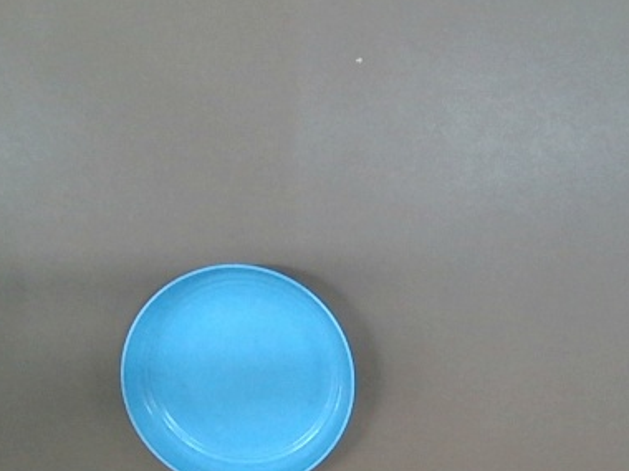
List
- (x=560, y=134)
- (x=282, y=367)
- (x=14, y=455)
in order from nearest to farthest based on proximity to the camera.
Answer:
(x=560, y=134) < (x=282, y=367) < (x=14, y=455)

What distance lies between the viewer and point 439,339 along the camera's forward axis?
1.757 ft

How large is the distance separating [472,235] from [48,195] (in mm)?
361

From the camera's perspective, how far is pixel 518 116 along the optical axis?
517 millimetres

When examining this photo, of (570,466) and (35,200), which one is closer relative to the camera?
(570,466)

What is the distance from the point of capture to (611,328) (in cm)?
51.6

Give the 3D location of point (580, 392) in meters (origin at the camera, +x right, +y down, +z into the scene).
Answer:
(0.228, 0.135, 0.522)

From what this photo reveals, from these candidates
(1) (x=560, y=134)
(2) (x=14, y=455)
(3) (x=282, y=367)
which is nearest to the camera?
(1) (x=560, y=134)

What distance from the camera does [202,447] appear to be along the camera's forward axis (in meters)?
0.56

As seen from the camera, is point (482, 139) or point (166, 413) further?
point (166, 413)

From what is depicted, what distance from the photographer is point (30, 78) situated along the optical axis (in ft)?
1.86

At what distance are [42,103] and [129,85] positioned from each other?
0.08 meters

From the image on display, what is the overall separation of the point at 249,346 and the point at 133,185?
0.17 metres

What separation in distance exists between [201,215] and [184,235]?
0.02m

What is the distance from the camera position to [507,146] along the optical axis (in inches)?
20.46

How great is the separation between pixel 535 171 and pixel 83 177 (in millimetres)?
379

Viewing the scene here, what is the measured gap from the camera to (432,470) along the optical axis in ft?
1.78

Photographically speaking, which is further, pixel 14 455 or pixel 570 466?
pixel 14 455

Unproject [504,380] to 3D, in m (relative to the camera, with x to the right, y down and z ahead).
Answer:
(0.163, 0.125, 0.530)

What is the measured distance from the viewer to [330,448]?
0.53 metres

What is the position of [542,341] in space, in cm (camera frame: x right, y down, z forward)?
(19.4, 9.0, 52.4)

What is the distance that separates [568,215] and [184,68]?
0.34 meters

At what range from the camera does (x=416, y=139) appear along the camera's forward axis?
52.9cm
